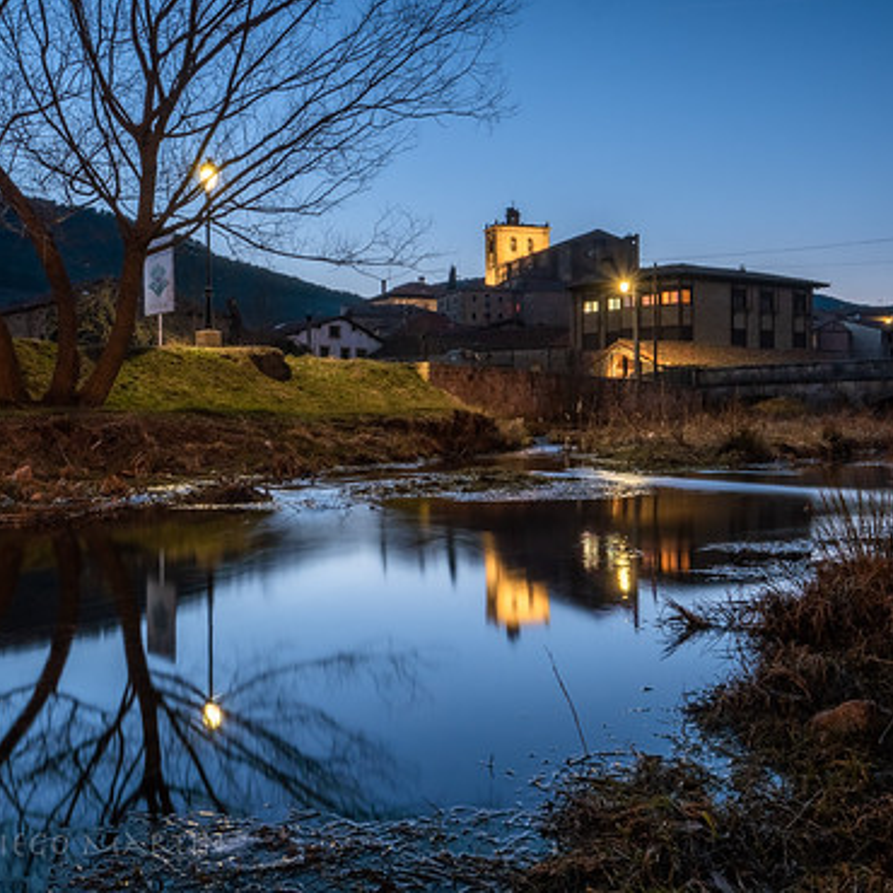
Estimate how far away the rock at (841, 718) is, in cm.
356.4
